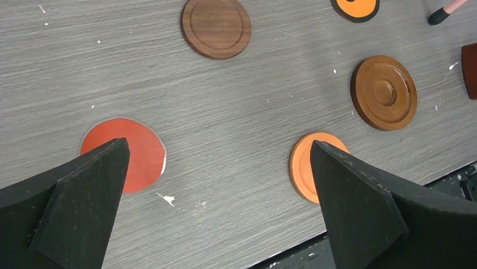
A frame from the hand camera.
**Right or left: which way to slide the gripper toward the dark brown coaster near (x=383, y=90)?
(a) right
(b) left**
a

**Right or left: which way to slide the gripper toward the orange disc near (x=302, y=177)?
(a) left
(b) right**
b

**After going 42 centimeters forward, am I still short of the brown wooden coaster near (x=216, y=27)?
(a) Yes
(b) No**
b

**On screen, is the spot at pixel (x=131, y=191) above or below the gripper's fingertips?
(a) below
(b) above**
a

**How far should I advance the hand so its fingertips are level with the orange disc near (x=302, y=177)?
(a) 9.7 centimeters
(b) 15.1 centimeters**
a

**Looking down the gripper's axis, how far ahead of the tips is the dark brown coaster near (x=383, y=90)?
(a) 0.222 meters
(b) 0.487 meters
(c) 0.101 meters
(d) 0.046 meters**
a

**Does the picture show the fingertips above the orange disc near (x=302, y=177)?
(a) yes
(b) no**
a

